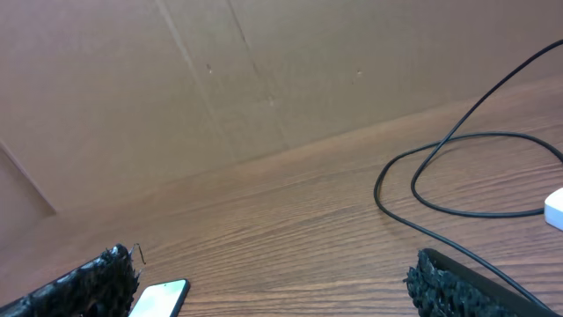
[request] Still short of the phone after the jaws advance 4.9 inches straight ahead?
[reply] Yep.
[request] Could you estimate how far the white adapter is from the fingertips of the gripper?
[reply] Around 12.0 inches.
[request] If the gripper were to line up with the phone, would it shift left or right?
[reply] Left.
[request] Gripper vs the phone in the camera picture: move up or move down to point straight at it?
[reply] Down.
